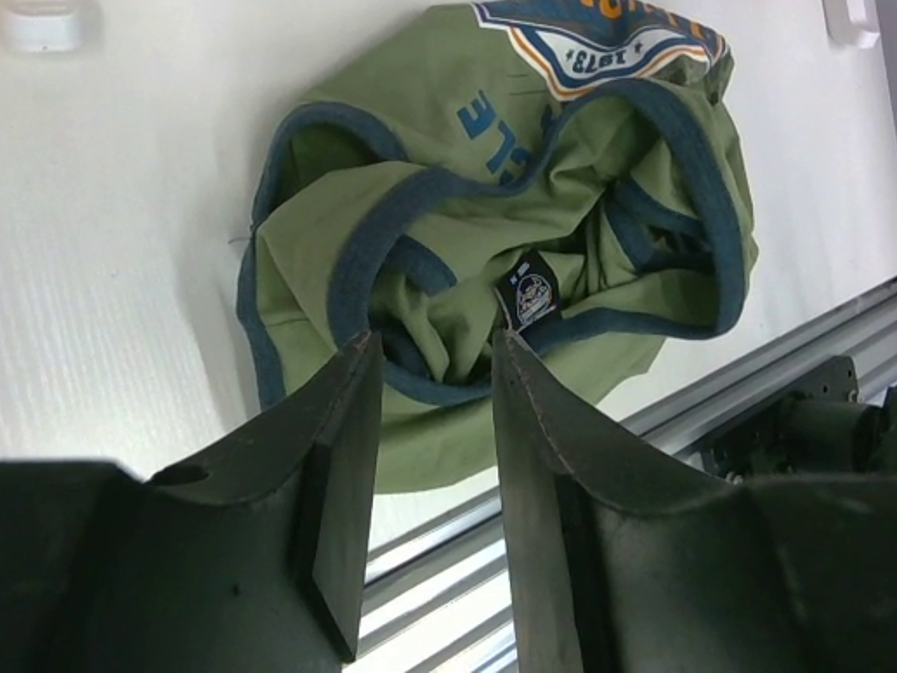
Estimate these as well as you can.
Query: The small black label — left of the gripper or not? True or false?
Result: false
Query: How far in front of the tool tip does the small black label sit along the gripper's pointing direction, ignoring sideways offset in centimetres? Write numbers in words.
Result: eleven centimetres
